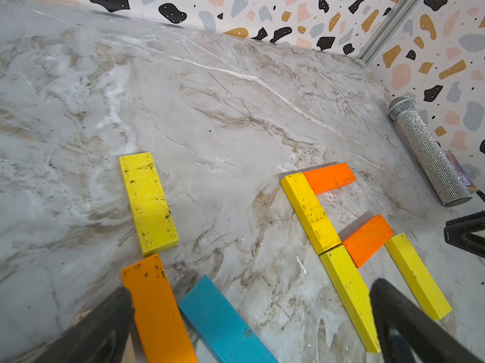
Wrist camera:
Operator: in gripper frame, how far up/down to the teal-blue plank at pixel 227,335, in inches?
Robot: Down: 3.7 inches.
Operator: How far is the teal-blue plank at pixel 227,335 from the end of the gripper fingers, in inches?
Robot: 4.0 inches.
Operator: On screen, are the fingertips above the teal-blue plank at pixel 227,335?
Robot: Yes.
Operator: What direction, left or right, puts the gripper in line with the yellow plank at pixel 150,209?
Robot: Left.
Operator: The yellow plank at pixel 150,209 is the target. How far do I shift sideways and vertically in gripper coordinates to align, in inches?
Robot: Left: 3.2 inches, down: 1.3 inches.
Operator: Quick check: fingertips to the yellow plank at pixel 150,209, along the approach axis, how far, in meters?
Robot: 0.100 meters.
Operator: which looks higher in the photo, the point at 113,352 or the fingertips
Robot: The fingertips.
